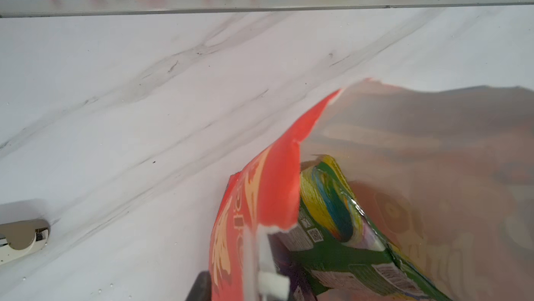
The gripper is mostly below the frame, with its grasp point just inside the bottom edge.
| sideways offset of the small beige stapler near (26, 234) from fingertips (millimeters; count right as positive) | -216 |
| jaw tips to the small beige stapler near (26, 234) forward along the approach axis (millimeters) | 130 |
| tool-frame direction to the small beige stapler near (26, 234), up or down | down |
